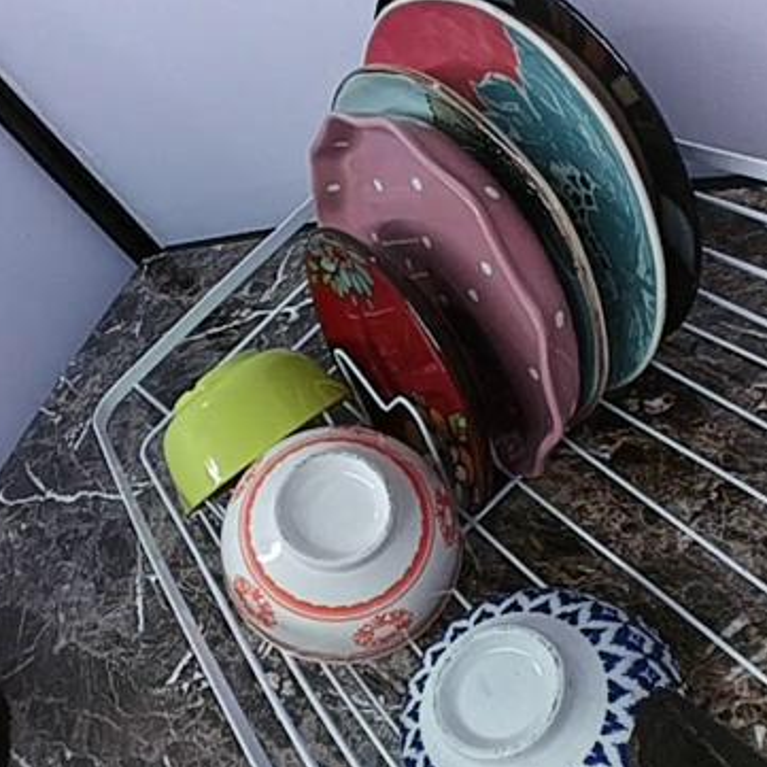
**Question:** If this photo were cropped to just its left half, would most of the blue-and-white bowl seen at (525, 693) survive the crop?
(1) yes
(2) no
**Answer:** 2

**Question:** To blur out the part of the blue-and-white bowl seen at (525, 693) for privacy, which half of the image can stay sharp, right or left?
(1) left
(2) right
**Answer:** 1

